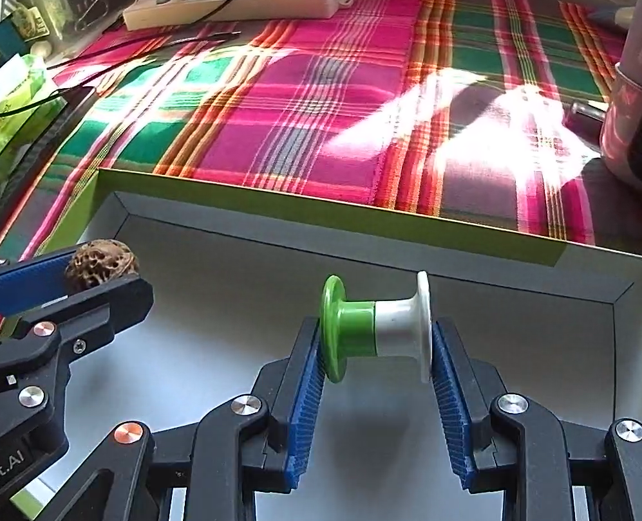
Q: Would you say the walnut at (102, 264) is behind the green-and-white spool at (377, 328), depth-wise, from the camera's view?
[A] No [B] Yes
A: B
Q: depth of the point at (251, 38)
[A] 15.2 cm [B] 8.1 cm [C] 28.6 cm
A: C
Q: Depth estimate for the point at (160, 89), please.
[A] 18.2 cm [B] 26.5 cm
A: B
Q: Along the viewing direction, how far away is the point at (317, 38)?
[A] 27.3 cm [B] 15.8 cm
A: A
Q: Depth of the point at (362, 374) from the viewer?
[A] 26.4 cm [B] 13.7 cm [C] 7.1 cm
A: B
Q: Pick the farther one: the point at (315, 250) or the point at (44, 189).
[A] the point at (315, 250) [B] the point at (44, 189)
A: B
